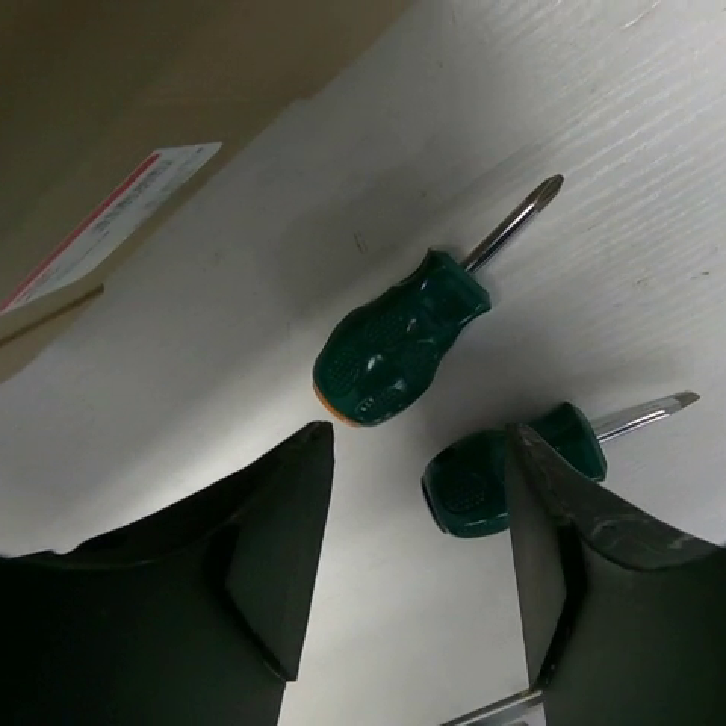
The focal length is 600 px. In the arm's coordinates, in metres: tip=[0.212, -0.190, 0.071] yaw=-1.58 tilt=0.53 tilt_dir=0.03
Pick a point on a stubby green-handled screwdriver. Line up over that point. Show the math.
Stubby green-handled screwdriver: pixel (377, 363)
Spot straight below the gripper: (424, 383)
Gap right in the picture: about -0.014 m
Gap up in the picture: about 0.007 m
Picture right, in the arm's axes = (cos(yaw), sin(yaw)) = (cos(-1.58), sin(-1.58)) = (-0.009, -1.000)
Picture up, in the arm's axes = (-sin(yaw), cos(yaw)) = (1.000, -0.009)
Move = gap right * picture right + gap up * picture up = -0.014 * (-0.009, -1.000) + 0.007 * (1.000, -0.009) = (0.007, 0.014) m
Goal = tip + move = (0.212, -0.190) + (0.007, 0.014) = (0.219, -0.176) m
Length of the move = sqrt(0.007^2 + 0.014^2) = 0.016 m
Lined up to begin with (within 0.02 m)? 0.016 < 0.02, so yes
